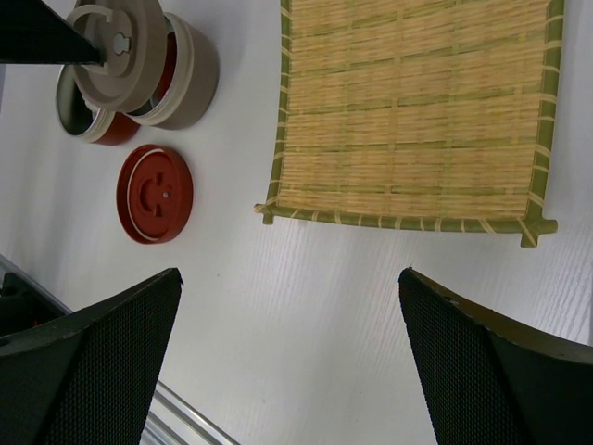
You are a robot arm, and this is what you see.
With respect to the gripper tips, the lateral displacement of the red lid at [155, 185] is 16.4cm to the left.
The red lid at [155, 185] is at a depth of 43.2cm.
